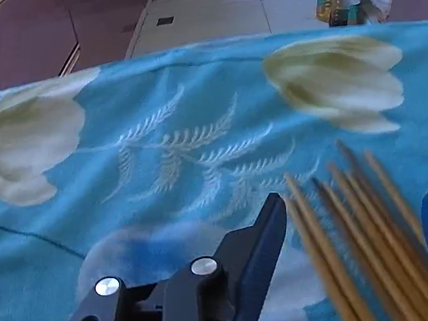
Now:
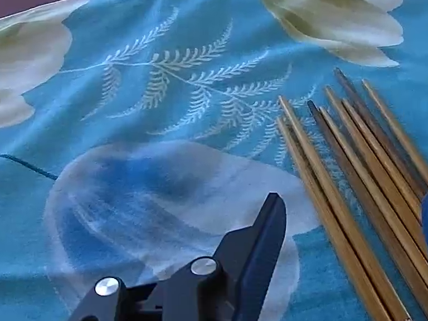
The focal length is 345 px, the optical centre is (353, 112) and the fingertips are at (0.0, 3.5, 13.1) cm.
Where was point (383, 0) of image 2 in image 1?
[382, 58]
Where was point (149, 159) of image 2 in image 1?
[168, 240]
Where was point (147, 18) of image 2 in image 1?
[154, 95]
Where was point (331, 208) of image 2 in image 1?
[336, 279]
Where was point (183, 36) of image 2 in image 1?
[190, 115]
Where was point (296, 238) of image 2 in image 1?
[306, 309]
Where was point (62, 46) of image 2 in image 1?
[76, 124]
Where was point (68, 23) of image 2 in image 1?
[80, 99]
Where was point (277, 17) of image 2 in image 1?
[279, 88]
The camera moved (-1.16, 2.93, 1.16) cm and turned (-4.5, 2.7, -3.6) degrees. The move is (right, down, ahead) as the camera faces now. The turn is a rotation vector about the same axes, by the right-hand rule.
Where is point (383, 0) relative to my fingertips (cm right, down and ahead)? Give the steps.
In image 1: (382, 58)
Lens distortion: too large to triangulate
Depth by eye ≈ 31.4 cm
Right of the camera ≈ 2.9 cm
Down from the camera ≈ -10.6 cm
From the fingertips = (right, down, depth) − fingertips = (2.9, -10.6, 31.4) − (0.0, 3.5, 13.1) = (2.9, -14.1, 18.3) cm
Between the fingers? no
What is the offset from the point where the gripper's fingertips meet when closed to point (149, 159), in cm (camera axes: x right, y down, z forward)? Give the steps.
In image 1: (168, 240)
Lens distortion: too large to triangulate
Depth by eye ≈ 15.6 cm
Right of the camera ≈ -10.7 cm
Down from the camera ≈ 2.5 cm
From the fingertips = (right, down, depth) − fingertips = (-10.7, 2.5, 15.6) − (0.0, 3.5, 13.1) = (-10.7, -1.0, 2.5) cm
Between the fingers? no
